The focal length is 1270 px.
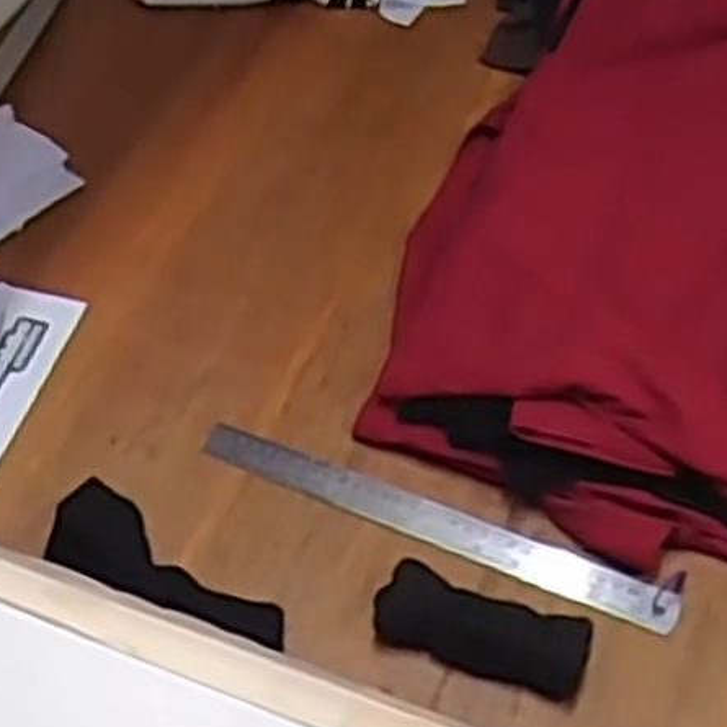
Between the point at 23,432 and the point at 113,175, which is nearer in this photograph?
the point at 23,432

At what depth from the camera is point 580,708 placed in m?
0.762

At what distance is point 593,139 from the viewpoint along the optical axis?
1.008 meters

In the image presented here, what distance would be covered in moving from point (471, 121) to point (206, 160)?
0.779 ft

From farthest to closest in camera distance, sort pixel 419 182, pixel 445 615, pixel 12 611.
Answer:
1. pixel 419 182
2. pixel 445 615
3. pixel 12 611

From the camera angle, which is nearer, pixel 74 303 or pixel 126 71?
pixel 74 303

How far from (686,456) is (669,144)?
301 millimetres

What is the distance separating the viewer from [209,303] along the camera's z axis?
0.938 m

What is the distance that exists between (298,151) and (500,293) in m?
0.244

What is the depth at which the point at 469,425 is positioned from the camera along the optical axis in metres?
0.840

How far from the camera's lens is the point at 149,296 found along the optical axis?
0.933 meters

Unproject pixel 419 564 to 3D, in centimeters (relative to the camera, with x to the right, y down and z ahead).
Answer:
(3.4, 12.3, 79.5)

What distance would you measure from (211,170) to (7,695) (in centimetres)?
55.2

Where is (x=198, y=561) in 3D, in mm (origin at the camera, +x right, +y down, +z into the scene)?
(-107, 127, 831)

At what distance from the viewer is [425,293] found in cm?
93.8

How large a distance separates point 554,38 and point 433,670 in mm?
585

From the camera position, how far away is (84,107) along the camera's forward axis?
105.2cm

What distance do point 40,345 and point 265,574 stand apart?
254 mm

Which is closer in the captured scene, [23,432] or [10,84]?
[23,432]

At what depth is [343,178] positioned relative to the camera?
1050 millimetres

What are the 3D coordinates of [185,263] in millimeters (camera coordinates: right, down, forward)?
(-133, -74, 942)

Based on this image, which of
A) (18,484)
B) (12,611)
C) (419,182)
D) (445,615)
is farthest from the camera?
(419,182)

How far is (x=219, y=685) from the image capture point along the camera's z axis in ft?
1.952
